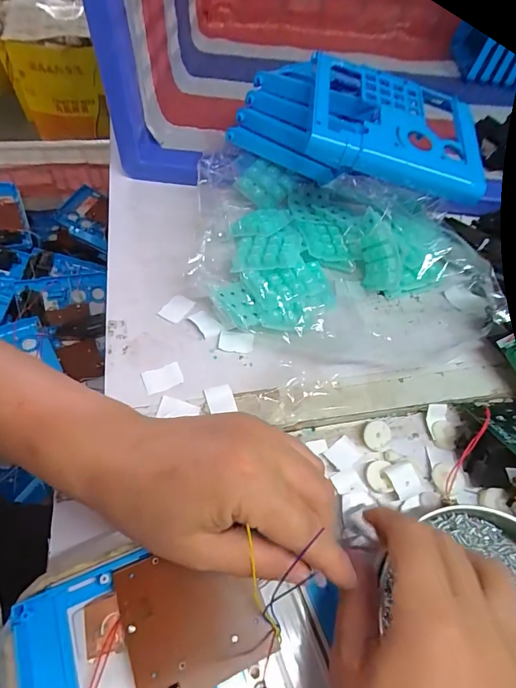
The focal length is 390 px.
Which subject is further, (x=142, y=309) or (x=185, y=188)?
(x=185, y=188)

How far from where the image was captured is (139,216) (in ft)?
1.34

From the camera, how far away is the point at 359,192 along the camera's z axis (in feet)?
1.23

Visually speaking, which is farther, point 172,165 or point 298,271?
point 172,165

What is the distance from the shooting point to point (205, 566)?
18.1 centimetres

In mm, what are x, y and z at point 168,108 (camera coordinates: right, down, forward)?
(-110, -290, 483)

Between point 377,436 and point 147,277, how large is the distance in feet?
0.82

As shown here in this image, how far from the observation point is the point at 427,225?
1.206 ft

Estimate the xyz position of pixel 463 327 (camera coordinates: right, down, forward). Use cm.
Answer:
(19.3, -1.6, 36.9)

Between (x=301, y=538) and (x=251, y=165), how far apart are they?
1.196 ft

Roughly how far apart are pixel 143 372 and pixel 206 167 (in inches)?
9.05

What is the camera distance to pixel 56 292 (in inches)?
27.97

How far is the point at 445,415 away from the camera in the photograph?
0.32 meters

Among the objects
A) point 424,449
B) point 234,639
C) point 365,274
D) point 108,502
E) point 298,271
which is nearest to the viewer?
point 108,502

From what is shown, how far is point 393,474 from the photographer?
0.941ft

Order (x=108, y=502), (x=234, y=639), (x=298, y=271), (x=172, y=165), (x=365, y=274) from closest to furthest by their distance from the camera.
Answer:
(x=108, y=502) → (x=234, y=639) → (x=298, y=271) → (x=365, y=274) → (x=172, y=165)

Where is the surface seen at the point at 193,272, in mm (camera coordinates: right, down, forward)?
(-53, -59, 321)

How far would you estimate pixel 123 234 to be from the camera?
399 mm

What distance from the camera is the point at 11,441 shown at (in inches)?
7.77

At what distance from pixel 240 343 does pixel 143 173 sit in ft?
0.81

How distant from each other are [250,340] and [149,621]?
0.20 meters

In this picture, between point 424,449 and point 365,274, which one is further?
point 365,274

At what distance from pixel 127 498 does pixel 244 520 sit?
53 mm
